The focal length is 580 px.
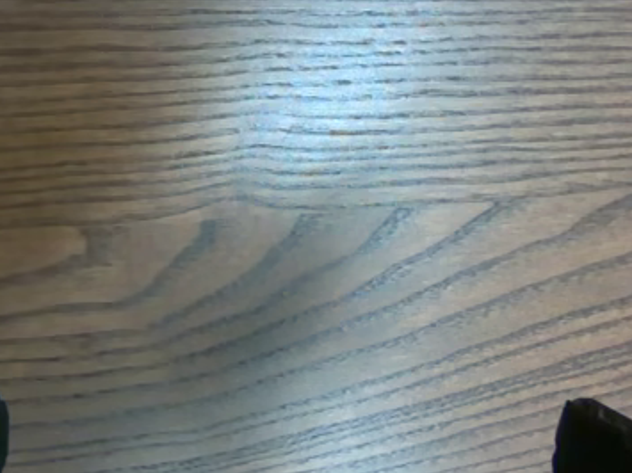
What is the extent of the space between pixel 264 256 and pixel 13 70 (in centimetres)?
9.1

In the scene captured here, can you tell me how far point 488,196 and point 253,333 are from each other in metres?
0.089

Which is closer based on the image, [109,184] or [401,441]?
[109,184]

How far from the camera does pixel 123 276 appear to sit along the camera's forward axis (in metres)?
0.176

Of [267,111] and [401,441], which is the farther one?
[401,441]

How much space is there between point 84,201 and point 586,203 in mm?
164

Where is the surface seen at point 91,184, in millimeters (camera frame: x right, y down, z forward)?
(-67, -16, 168)

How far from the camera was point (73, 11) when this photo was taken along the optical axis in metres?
0.157

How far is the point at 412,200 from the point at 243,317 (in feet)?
0.217

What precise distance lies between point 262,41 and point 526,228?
4.18 inches

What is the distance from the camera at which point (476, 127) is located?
187mm

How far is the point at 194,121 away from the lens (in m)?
0.170

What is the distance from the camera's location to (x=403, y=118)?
182 mm

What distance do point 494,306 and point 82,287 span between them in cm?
13.5

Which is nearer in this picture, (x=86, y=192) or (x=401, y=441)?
(x=86, y=192)

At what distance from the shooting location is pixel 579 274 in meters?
0.205

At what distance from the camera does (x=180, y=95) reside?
0.551ft

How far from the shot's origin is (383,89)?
179mm

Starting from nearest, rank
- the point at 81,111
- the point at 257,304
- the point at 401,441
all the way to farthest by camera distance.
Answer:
the point at 81,111 < the point at 257,304 < the point at 401,441

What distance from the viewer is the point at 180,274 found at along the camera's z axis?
17.9cm

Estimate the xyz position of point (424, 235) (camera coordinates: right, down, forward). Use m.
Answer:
(0.035, 0.000, 0.192)

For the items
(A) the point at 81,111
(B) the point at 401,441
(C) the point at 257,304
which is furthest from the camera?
(B) the point at 401,441

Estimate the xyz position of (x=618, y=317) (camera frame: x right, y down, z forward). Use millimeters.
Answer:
(108, 29, 212)
